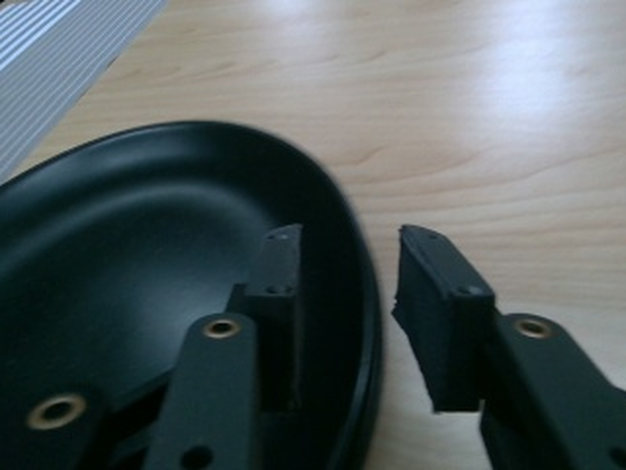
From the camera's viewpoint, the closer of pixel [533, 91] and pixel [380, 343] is pixel [380, 343].
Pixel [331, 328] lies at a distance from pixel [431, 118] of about one hundred forty-five millimetres.
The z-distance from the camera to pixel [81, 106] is three hundred forty-nine millimetres.
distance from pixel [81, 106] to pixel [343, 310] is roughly three hundred fifteen millimetres
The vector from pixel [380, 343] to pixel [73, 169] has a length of one hundred eighty millimetres.
